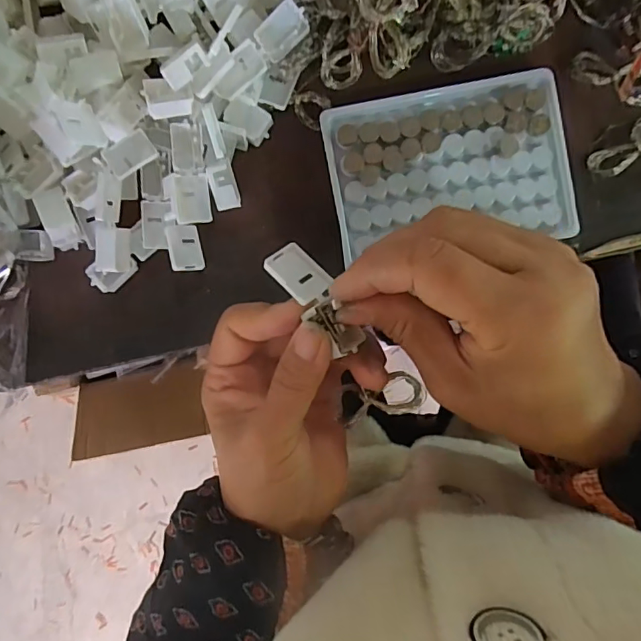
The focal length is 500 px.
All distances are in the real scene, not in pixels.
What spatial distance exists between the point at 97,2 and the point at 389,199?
0.181 metres

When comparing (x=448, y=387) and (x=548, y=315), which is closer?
(x=548, y=315)

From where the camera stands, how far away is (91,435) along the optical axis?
0.767 m

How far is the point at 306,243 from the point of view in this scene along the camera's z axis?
29.4 centimetres

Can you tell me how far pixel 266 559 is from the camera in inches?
9.15

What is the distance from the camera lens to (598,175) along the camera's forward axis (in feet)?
0.992

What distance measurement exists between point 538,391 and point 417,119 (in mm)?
172

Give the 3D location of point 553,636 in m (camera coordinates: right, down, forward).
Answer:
(0.078, 0.107, 0.173)

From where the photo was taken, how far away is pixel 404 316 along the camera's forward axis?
20.9 cm

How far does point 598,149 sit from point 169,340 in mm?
270

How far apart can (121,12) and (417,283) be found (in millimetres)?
216

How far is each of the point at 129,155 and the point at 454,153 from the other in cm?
18.4

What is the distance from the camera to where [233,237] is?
29.6cm

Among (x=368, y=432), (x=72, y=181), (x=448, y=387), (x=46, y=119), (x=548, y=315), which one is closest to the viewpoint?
(x=548, y=315)

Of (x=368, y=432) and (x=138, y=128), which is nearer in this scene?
(x=138, y=128)

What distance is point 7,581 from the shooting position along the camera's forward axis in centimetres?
96.2

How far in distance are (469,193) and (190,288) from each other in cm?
16.9

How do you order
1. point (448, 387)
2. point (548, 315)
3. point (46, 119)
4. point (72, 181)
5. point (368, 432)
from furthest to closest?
point (368, 432) → point (72, 181) → point (46, 119) → point (448, 387) → point (548, 315)

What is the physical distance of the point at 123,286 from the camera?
29.1cm

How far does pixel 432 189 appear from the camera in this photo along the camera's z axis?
0.968ft

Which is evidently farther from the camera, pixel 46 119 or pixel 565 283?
pixel 46 119

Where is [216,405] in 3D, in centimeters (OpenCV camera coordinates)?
(-5.2, 4.2, 24.4)

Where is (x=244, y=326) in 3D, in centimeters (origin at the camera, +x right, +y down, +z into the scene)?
(-3.7, 0.3, 23.5)
